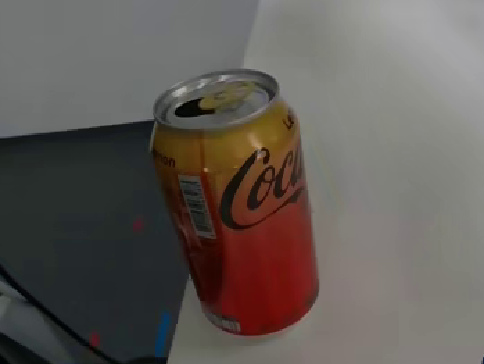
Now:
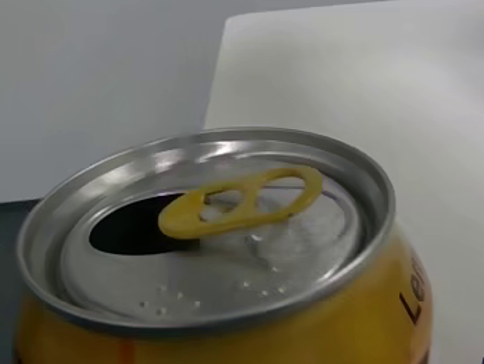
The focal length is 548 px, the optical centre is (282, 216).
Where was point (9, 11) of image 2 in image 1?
out of view
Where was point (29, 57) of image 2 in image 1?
out of view
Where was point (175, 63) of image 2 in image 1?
out of view
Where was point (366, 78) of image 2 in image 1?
[376, 15]
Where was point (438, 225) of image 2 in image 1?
[398, 125]
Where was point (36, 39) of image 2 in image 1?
out of view
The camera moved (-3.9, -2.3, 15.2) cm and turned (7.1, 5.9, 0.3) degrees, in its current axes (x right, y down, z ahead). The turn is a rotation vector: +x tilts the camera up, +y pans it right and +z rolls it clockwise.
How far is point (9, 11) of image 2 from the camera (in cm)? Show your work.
Same point in image 1: out of view, so can't triangulate
Depth by eye ≈ 165.0 cm
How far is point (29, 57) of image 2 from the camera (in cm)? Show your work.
Same point in image 1: out of view, so can't triangulate
Depth by eye ≈ 173.1 cm
